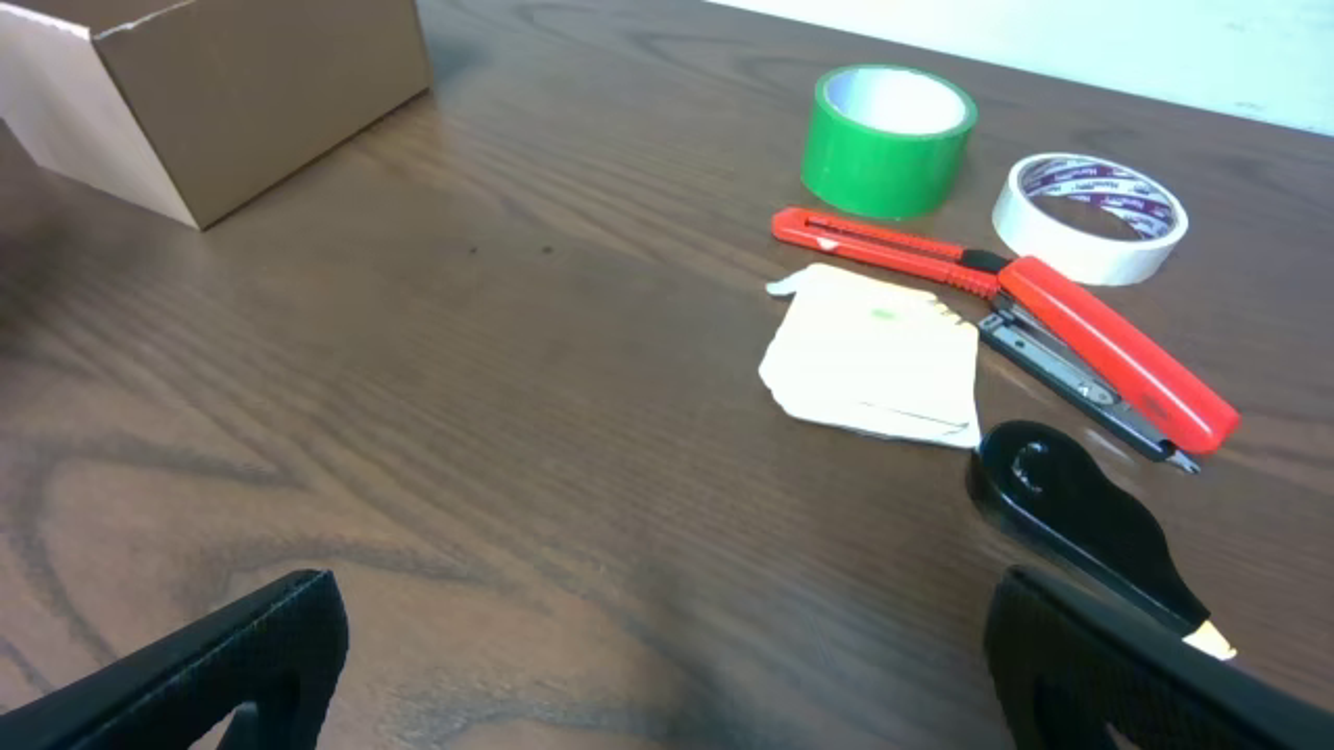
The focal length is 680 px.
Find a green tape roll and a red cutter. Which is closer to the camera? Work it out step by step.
Green tape roll: at (905, 111), depth: about 39.8 cm
Red cutter: at (1053, 330), depth: about 28.0 cm
Depths: 28.0 < 39.8
Answer: red cutter
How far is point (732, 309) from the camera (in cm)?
32.4
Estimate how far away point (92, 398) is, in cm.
27.5
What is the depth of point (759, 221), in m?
0.373
